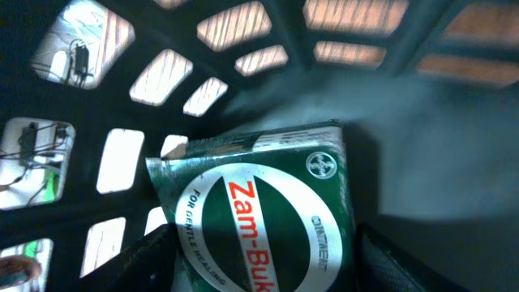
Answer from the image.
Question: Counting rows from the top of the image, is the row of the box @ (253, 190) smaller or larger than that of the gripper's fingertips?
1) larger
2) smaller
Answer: 2

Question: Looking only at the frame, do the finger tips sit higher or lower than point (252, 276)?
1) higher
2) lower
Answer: 1

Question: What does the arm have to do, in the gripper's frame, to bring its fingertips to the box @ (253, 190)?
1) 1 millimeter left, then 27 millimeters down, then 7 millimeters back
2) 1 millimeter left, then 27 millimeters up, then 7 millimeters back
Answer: 2

